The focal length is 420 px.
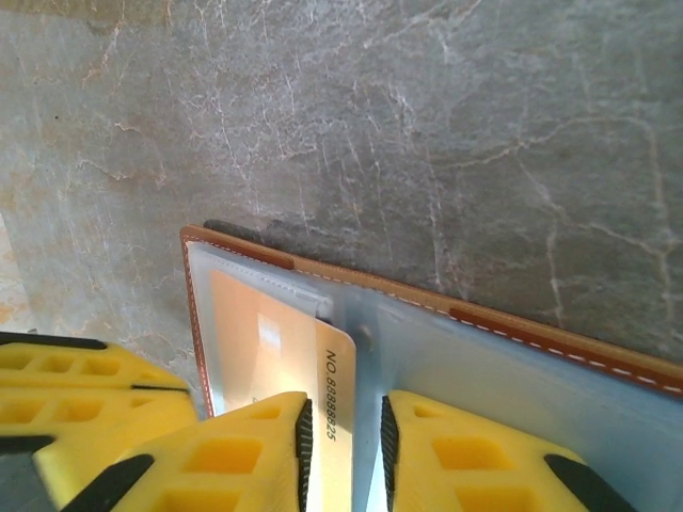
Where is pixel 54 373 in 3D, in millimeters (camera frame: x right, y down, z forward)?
(-83, 35, 118)

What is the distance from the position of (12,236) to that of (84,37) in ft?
1.193

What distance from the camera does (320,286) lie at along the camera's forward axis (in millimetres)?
102

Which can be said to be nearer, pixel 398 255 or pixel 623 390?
pixel 623 390

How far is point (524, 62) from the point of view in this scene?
61 millimetres

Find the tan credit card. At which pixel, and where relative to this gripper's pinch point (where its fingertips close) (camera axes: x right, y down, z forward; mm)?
(333, 373), offset (-3, -6, 7)

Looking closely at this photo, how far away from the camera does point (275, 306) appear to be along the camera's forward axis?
0.114 m

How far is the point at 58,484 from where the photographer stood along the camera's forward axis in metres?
0.091

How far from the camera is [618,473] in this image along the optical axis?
64 mm

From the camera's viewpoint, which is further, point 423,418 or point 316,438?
point 316,438

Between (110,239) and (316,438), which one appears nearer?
(316,438)

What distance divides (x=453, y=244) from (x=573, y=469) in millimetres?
40

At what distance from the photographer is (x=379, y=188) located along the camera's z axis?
0.086 metres

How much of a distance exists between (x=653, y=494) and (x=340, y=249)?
0.070 meters

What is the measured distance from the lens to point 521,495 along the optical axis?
57 mm

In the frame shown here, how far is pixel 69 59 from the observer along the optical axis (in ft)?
0.607

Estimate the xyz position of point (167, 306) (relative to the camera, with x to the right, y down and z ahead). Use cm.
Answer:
(-8.0, 2.4, 18.5)

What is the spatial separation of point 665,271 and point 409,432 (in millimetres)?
45
